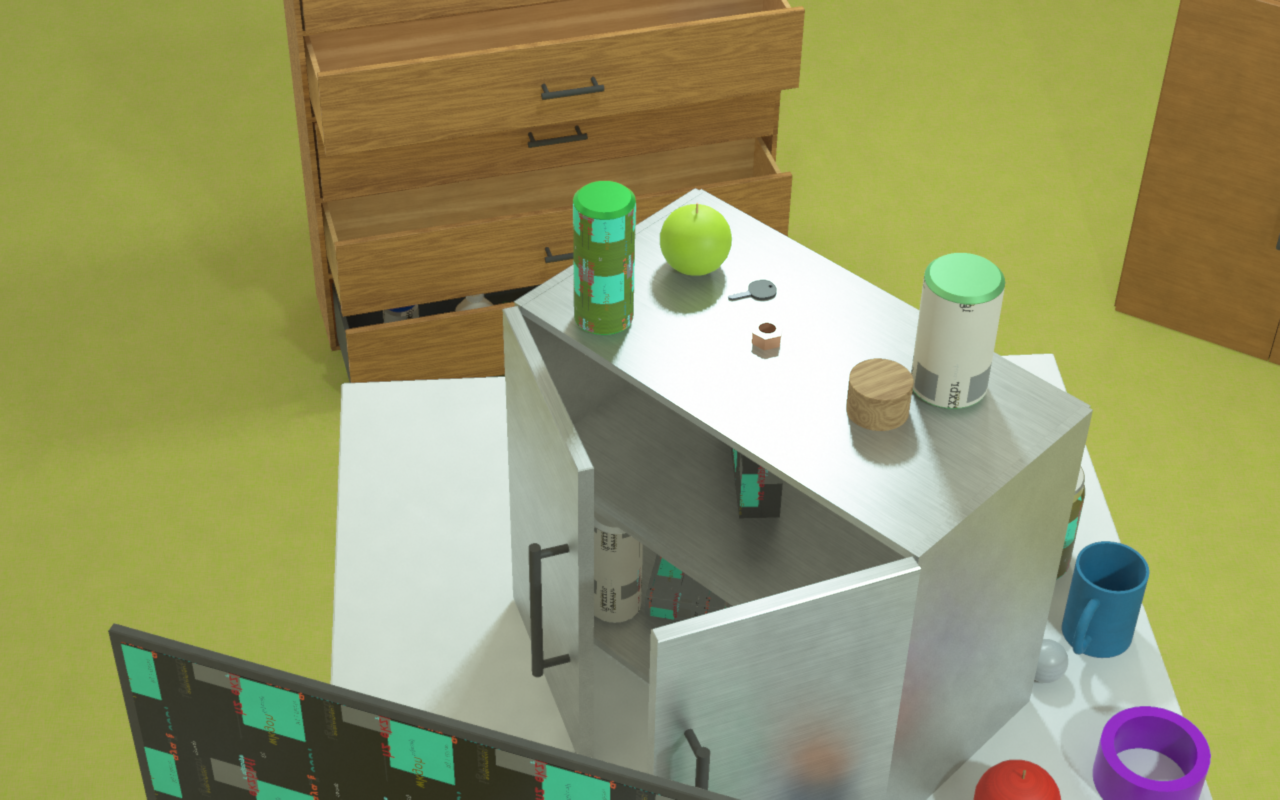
How far does the camera sit from pixel x=751, y=671?
That's 5.3 ft.
Camera-wise, the cylinder at x=879, y=394 or pixel x=1091, y=577, which is closer?
The cylinder at x=879, y=394 is nearer the lens.
How far is the can at x=957, y=330 from the nut at x=766, y=333?
I get 0.7 ft.
